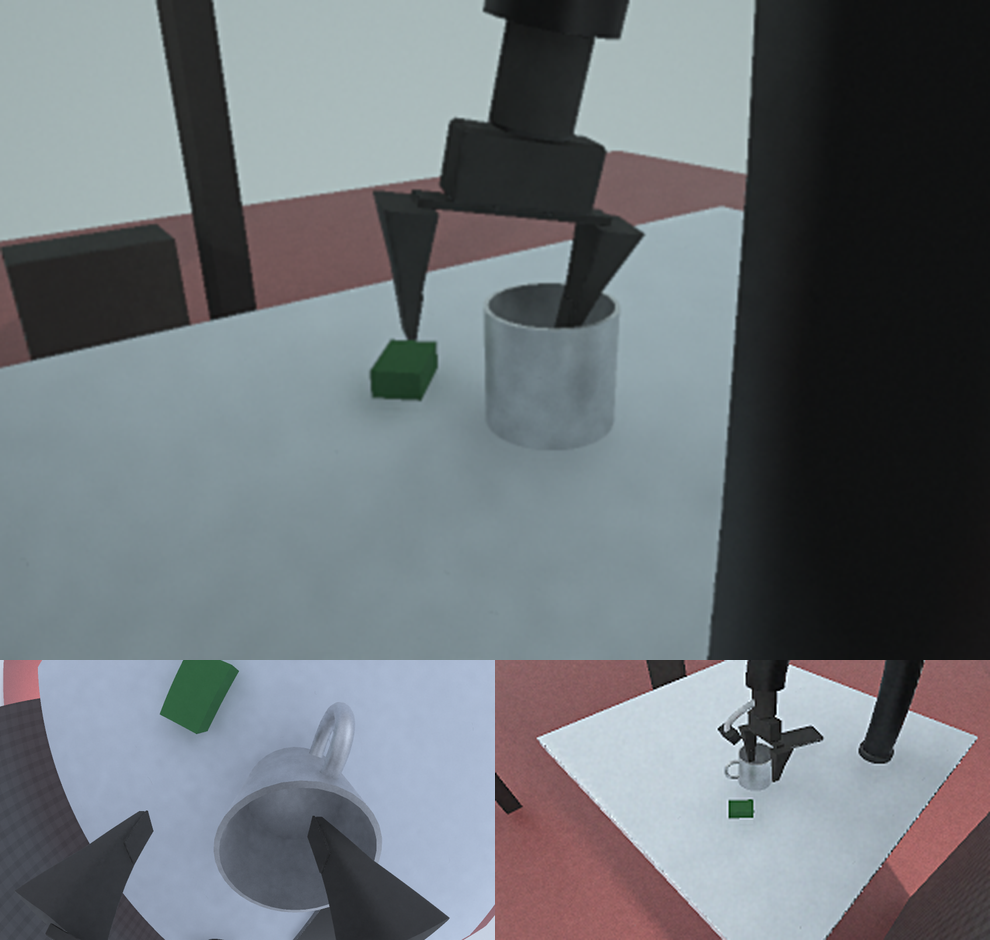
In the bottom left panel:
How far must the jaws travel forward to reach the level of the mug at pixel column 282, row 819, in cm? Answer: 4.9 cm
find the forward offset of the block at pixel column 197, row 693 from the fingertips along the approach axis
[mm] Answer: 52 mm
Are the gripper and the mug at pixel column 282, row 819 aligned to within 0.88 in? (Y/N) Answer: N
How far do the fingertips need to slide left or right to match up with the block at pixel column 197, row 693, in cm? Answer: left 2.4 cm
